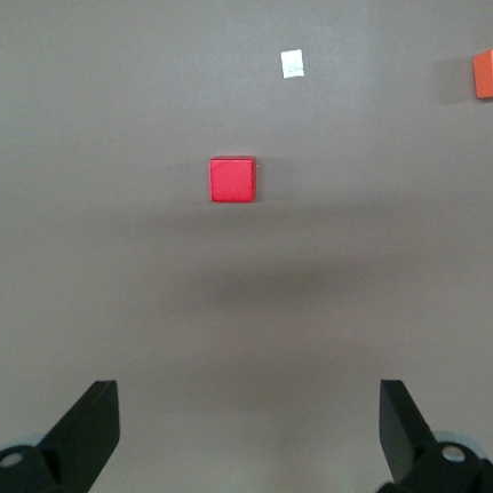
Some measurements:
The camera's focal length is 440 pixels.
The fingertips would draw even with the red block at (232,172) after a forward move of 34.2 cm.
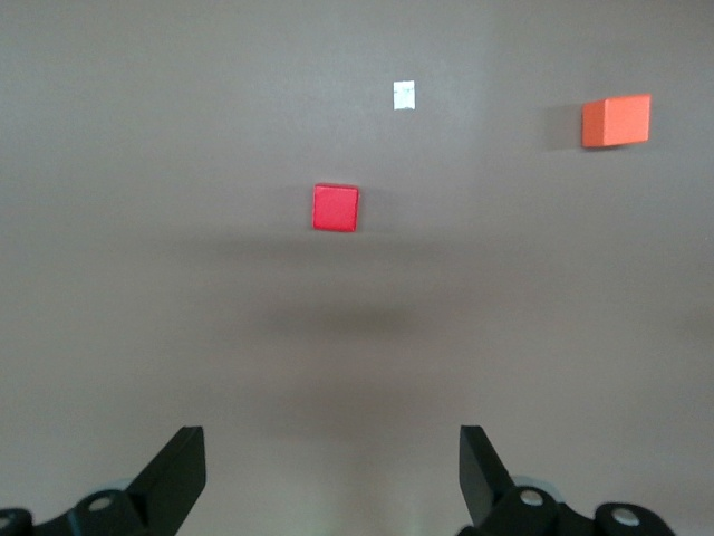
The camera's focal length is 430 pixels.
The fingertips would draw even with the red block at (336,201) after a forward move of 32.6 cm.
